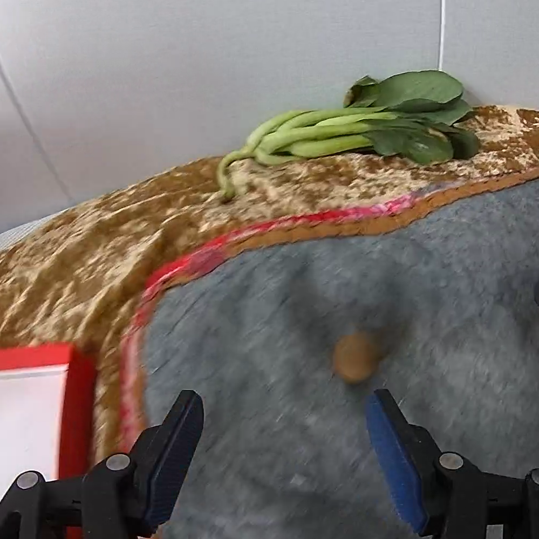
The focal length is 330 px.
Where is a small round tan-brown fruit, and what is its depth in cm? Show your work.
Location: (356, 364)
Edge pixels: (358, 330), (358, 384)
Size in pixels = 384 - 330 = 54 px
Real size ≈ 2.6 cm
Distance from the camera = focal length × real size / size in pixels = 330 × 2.6 / 54 = 15.9 cm
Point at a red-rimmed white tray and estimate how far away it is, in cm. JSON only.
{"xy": [72, 357], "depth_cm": 15.7}
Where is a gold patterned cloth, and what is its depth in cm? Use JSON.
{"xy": [85, 258], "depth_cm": 22.5}
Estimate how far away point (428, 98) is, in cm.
20.8
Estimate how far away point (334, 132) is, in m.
0.243
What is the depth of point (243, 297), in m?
0.178
